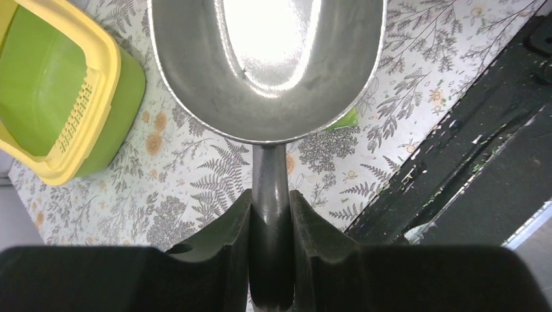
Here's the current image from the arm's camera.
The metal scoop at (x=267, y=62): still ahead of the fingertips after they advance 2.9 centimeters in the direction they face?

Yes

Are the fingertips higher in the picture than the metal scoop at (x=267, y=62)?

No

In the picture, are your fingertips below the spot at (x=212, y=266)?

No

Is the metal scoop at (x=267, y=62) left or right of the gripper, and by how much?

Left: 0.3 centimeters

